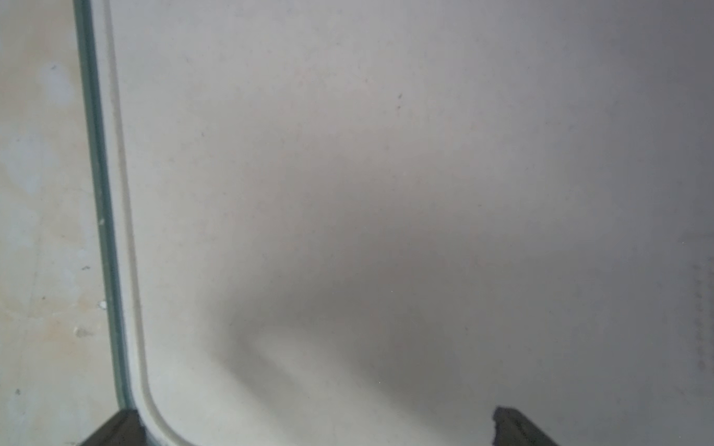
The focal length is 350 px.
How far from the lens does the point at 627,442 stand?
4.81 inches

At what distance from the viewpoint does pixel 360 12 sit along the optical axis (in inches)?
4.41

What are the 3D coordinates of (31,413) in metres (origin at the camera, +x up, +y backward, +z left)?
(-0.071, -0.131, 0.131)

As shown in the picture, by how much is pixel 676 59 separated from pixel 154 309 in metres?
0.184

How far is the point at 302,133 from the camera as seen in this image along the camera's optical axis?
116 mm

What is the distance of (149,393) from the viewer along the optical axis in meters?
0.127

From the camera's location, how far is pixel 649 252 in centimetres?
11.6

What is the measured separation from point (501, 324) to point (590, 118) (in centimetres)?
6.5

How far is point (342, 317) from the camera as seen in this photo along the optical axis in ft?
0.399

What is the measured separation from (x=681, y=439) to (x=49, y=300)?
0.220 m

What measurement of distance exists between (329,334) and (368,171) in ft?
0.175

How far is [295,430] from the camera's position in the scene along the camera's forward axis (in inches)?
4.97

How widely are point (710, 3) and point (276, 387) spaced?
0.173 metres

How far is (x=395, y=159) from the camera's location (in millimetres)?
116

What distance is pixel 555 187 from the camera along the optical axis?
11.5cm

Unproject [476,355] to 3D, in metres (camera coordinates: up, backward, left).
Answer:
(-0.040, -0.121, -0.038)

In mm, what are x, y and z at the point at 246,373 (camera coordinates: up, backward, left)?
(-50, -125, 40)
